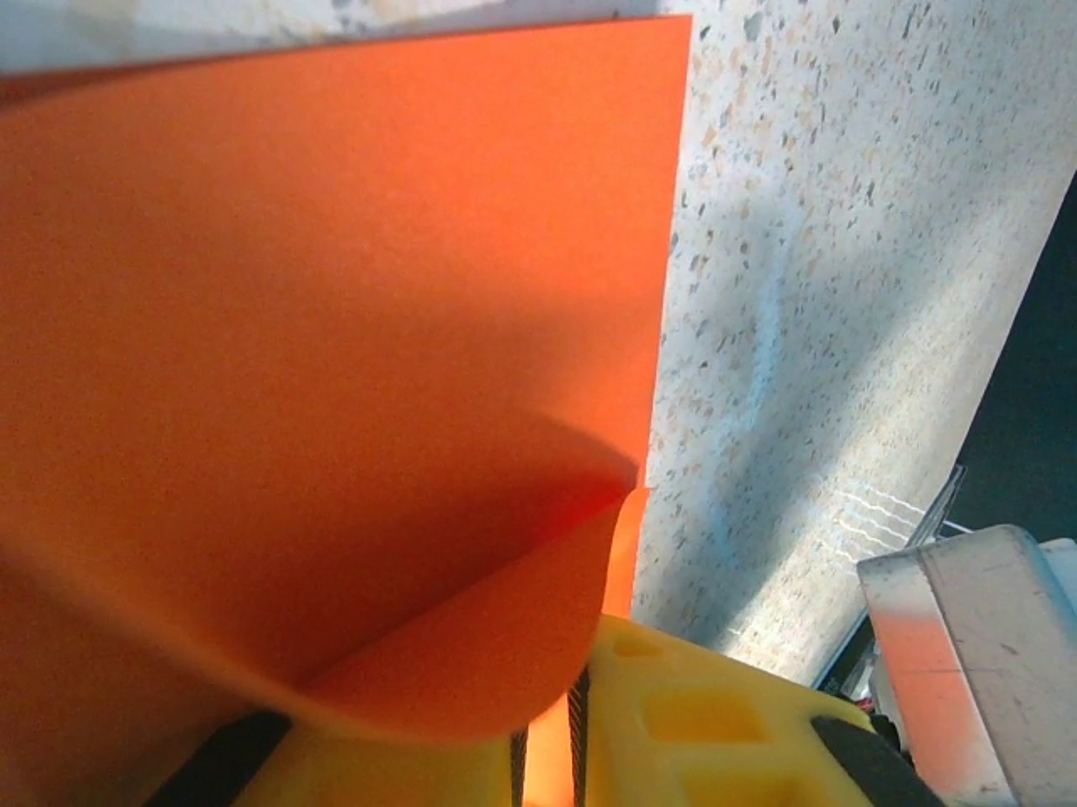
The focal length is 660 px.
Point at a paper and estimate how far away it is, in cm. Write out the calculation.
Pixel: (339, 337)
Endpoints: (344, 47), (344, 722)
Apparent span = 722 − 47 = 675 px
Real span ≈ 6.0 cm
Depth = focal length × real span ÷ apparent span = 660 × 6.0 ÷ 675 = 5.9 cm
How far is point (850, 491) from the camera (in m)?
0.250
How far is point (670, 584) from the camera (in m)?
0.141
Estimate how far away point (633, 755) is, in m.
0.056
